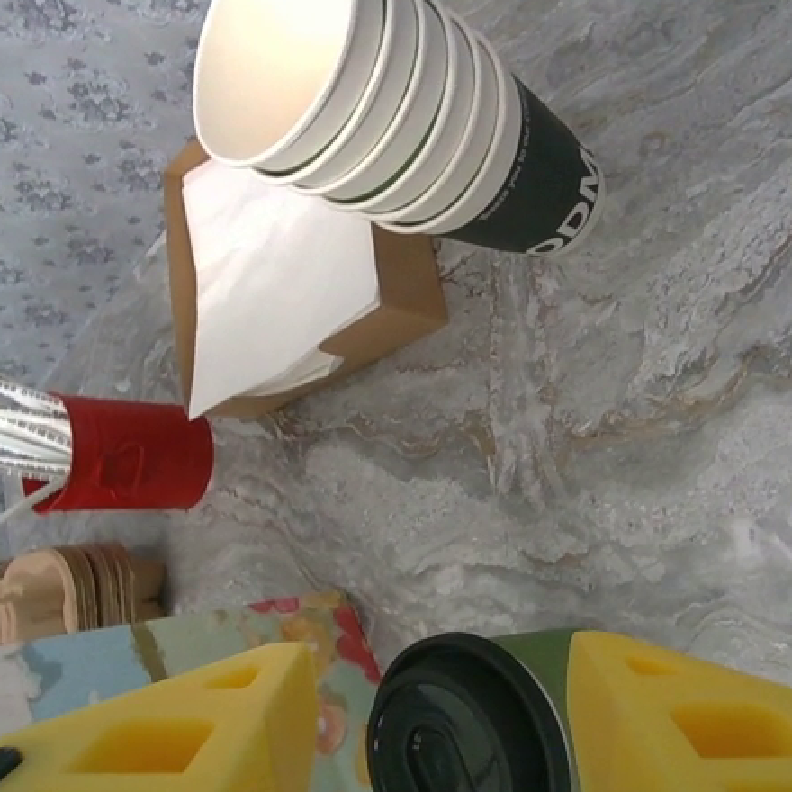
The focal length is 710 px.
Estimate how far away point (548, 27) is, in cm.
39.6
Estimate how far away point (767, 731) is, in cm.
6.9
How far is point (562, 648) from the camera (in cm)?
30.5
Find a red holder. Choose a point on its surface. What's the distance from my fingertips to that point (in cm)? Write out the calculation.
Where the fingertips would meet: at (440, 668), depth ≈ 9.3 cm
Red holder: at (144, 456), depth ≈ 53.6 cm
Ahead = object depth − fingertip depth = 53.6 − 9.3 = 44.3 cm
Right of the fingertips ≈ -22.1 cm
Down from the fingertips ≈ 0.6 cm
Total distance = √(ahead² + right² + down²) = √(44.3² + (-22.1)² + 0.6²) = 49.5 cm
